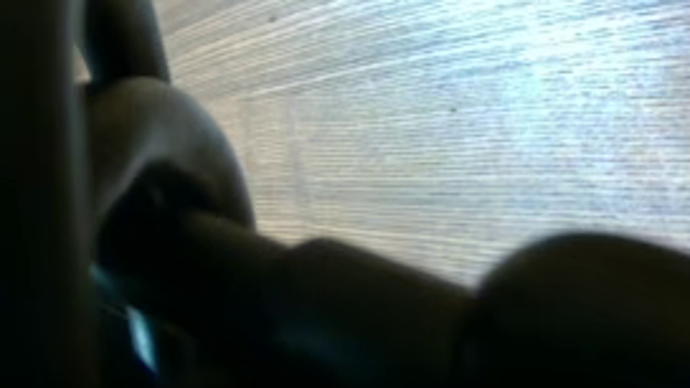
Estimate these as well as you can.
### Tell me if the surface at x=371, y=384 is nearer to the camera than 0.16m. Write 1 for yes and 0 for no.
1

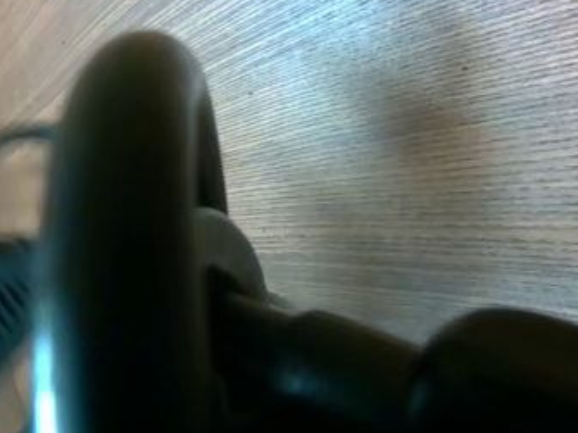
### Tell me if the surface at x=478, y=244 is nearer to the camera than 0.51m. Write 1 for yes and 0 for no.
1

